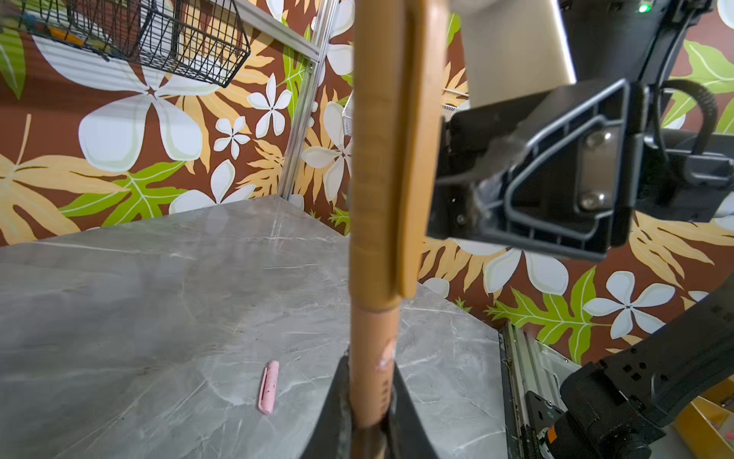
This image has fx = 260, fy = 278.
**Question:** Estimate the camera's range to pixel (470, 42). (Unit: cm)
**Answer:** ~13.7cm

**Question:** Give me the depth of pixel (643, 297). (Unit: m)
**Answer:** ~0.529m

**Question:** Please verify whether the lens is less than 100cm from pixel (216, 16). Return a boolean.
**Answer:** true

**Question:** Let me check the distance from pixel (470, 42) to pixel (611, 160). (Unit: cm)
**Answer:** ~8.8cm

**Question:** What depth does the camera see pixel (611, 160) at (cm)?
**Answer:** ~9.5cm

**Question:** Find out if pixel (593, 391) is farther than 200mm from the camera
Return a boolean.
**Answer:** true

